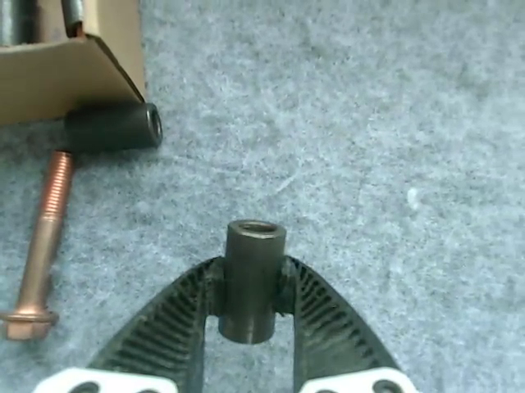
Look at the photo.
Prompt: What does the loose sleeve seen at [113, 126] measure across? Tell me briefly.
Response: In reality, the loose sleeve seen at [113, 126] is 0.8in wide.

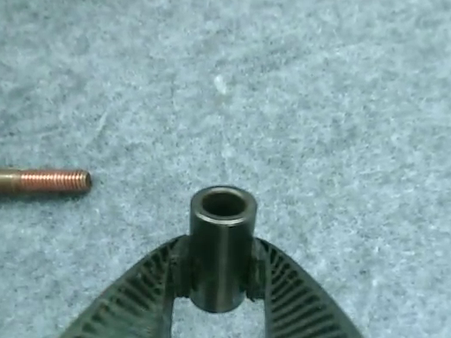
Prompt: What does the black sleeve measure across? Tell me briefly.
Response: In reality, the black sleeve is 0.7in wide.

